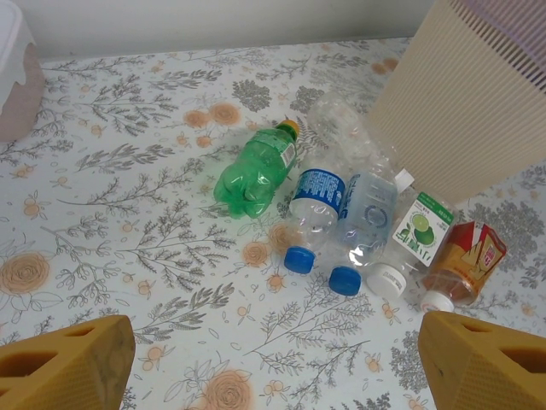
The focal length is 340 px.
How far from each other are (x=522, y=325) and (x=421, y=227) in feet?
0.615

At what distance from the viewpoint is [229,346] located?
326mm

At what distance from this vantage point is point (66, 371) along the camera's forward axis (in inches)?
2.59

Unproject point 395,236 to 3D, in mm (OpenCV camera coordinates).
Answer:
(144, 36, 384)

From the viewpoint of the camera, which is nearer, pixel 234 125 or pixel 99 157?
pixel 99 157

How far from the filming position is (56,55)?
0.478m

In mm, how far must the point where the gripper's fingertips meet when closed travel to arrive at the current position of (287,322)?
272

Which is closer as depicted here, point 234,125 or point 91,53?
point 234,125

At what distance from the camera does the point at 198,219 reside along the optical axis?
1.245 ft

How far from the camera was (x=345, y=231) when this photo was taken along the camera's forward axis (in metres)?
0.367

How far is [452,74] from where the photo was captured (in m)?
0.368

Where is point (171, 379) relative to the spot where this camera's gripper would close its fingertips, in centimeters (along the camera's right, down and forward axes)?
(-9.0, 12.2, 20.6)

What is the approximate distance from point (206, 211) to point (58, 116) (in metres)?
0.212

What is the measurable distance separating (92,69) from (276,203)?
0.303 m

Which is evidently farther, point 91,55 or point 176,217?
point 91,55

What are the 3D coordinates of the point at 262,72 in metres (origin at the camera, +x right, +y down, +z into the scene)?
(-0.011, -0.207, 0.522)

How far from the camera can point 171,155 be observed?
0.411 meters

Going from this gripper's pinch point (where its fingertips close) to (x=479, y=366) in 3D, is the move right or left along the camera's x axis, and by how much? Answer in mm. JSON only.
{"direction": "right", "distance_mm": 41}

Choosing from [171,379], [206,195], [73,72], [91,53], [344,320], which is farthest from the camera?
[91,53]

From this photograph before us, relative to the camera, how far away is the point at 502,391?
0.201 feet

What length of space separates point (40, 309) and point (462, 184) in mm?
498

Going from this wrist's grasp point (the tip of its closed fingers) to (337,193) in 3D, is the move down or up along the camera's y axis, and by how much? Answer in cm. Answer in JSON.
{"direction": "up", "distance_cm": 4.8}

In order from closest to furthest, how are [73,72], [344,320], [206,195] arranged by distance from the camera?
[344,320], [206,195], [73,72]

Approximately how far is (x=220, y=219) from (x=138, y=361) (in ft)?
0.538

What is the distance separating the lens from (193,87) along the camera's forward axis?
1.546 ft

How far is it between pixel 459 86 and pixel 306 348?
1.074 ft

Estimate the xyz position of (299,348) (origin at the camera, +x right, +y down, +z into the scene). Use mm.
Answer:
(30, 145, 341)
